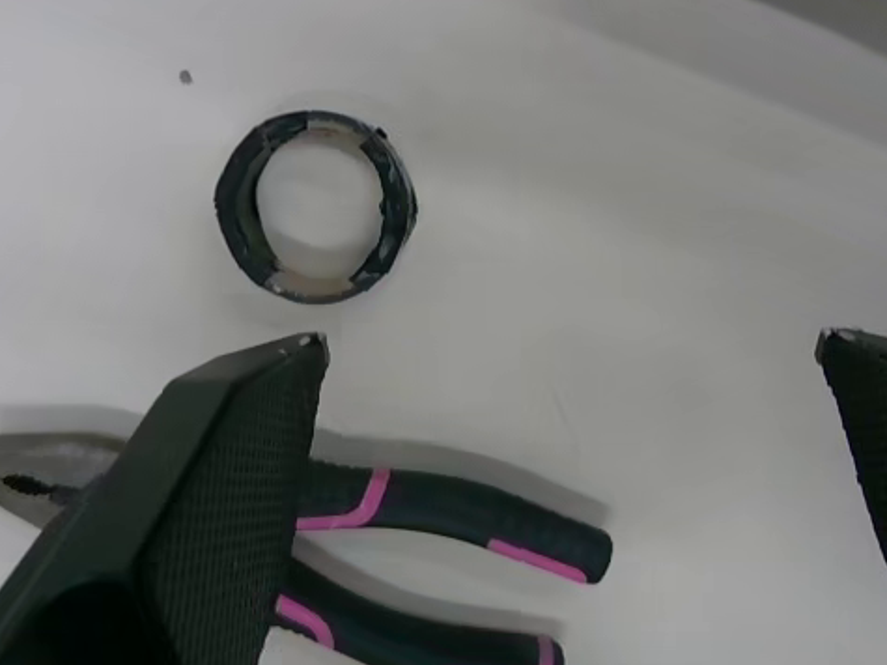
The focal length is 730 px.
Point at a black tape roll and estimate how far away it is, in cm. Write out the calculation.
Location: (236, 208)
Endpoints: (271, 118), (358, 292)
Span in pixels = sqrt((358 - 271)^2 + (292 - 118)^2) = 195 px
Actual span ≈ 4.4 cm
Distance from the camera = focal length * actual span / span in pixels = 730 * 4.4 / 195 = 16.5 cm
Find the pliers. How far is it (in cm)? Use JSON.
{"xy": [28, 471], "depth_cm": 17.7}
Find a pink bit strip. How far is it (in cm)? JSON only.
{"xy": [357, 518], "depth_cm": 17.6}
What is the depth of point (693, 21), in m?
0.164
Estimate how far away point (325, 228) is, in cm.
17.8
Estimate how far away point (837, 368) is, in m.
0.099
